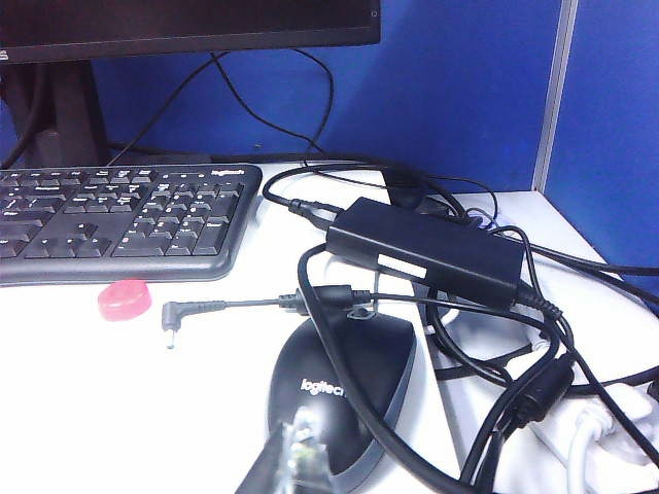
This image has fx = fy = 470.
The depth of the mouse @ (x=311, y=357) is 20.4 centimeters.
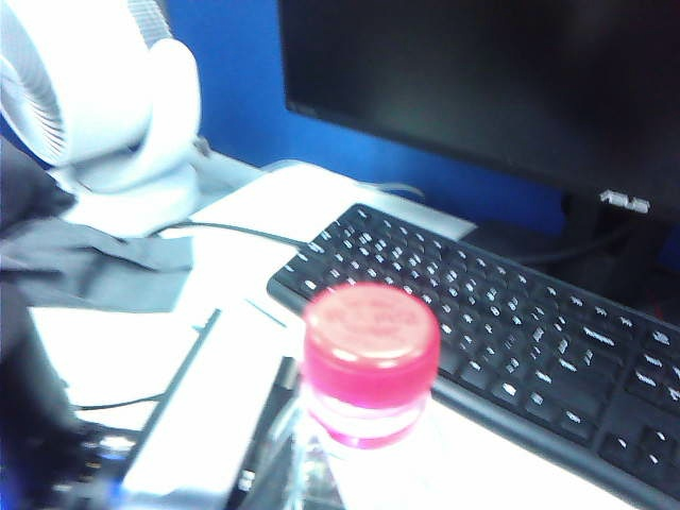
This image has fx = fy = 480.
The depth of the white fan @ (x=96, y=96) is 47.9 centimeters.
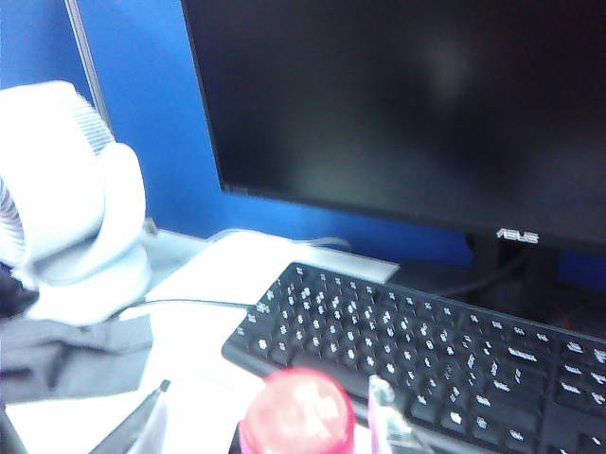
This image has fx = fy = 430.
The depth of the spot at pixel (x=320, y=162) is 41.2 centimeters.
